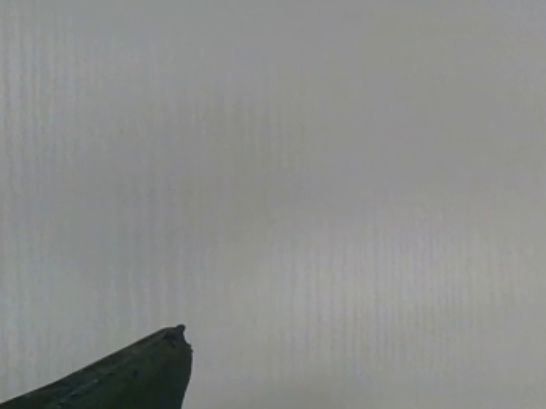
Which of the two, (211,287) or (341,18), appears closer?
(211,287)

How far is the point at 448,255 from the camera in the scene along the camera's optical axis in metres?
0.286

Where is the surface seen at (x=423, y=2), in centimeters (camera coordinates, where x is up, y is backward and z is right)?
(9.1, -30.5, 6.7)

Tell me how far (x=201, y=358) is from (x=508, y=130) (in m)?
0.164

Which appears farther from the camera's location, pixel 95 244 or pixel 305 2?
pixel 305 2

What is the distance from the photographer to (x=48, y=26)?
0.277 meters

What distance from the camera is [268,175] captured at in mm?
280

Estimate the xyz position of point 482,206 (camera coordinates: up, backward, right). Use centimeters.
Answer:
(0.0, -29.2, 9.1)

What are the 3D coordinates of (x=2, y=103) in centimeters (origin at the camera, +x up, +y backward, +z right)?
(3.5, -27.0, -9.1)

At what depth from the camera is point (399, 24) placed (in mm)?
301

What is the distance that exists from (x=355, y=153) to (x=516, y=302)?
0.096 m

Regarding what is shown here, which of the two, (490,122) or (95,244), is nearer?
(95,244)

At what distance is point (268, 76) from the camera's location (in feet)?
0.943

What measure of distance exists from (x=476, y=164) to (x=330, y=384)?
0.373 ft

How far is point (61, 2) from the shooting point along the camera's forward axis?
0.917 ft

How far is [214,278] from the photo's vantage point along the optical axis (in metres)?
0.270

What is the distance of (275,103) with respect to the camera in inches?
11.24

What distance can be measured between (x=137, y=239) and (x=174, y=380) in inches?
5.05

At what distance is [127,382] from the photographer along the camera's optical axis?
12.4 cm

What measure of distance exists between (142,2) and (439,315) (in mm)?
169

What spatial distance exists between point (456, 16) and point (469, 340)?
0.146 m
